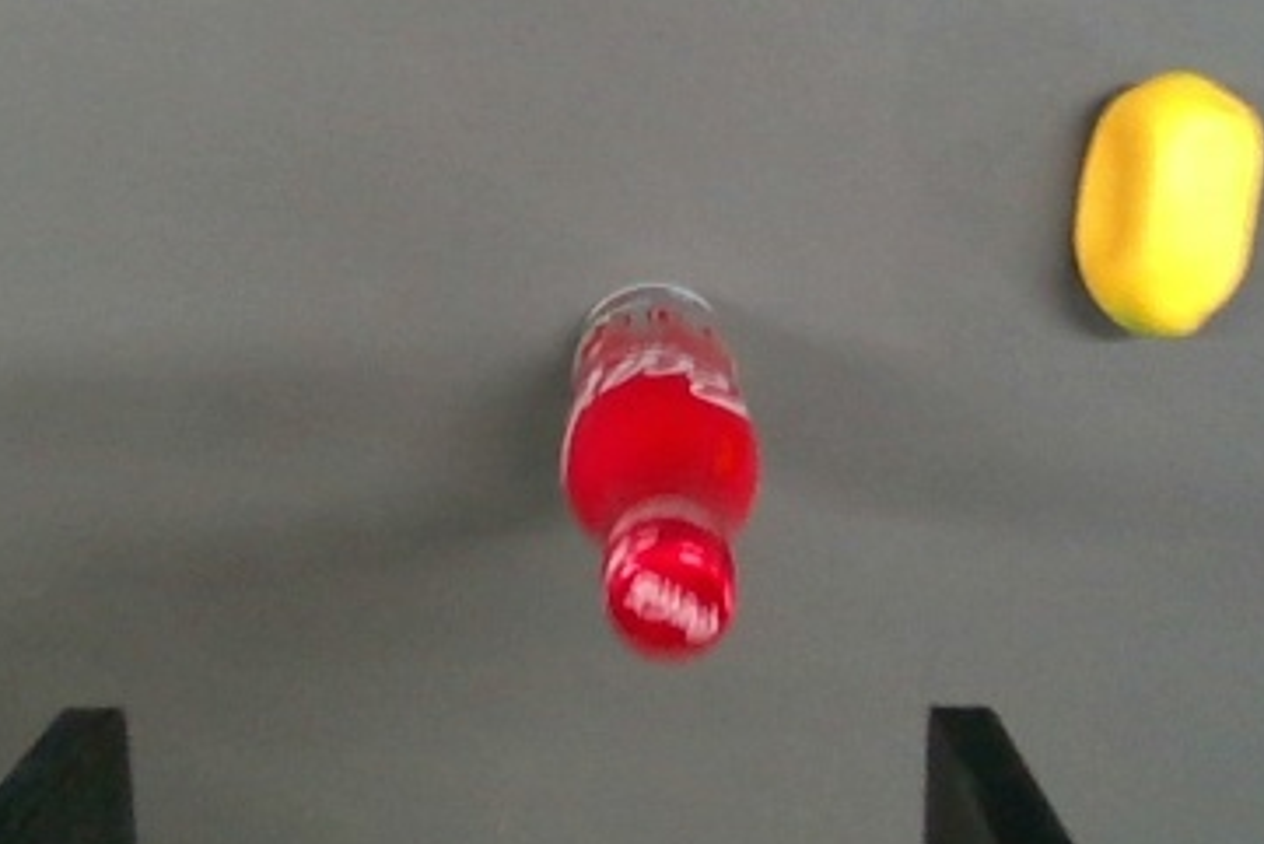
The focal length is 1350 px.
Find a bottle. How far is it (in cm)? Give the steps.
Position in the image: (663, 453)
Opposite edges: (565, 457), (753, 482)
Size in the image = sqrt((753 - 565)^2 + (482 - 457)^2) = 190 px
Physical size ≈ 4.6 cm
Distance from the camera = focal length * physical size / size in the image = 1350 * 4.6 / 190 = 32.7 cm
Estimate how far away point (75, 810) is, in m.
0.125
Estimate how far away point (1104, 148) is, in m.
0.427
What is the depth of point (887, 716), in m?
0.487
